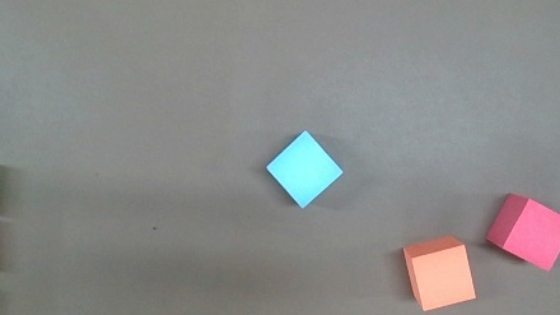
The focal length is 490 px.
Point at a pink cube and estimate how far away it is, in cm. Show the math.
Pixel: (527, 230)
Endpoints: (517, 255), (544, 206)
Apparent span = √((544 − 517)² + (255 − 206)²) = 56 px
True span ≈ 6.1 cm
Distance = focal length × true span / apparent span = 490 × 6.1 / 56 = 53.4 cm
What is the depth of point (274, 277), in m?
0.60
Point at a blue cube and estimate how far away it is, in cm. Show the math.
Pixel: (303, 168)
Endpoints: (285, 148), (323, 191)
Apparent span = √((323 − 285)² + (191 − 148)²) = 57 px
True span ≈ 6.1 cm
Distance = focal length × true span / apparent span = 490 × 6.1 / 57 = 52.4 cm
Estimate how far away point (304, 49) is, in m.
0.57
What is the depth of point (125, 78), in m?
0.57
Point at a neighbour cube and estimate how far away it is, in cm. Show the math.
Pixel: (439, 271)
Endpoints: (410, 280), (469, 265)
Apparent span = √((469 − 410)² + (280 − 265)²) = 61 px
True span ≈ 6.7 cm
Distance = focal length × true span / apparent span = 490 × 6.7 / 61 = 53.8 cm
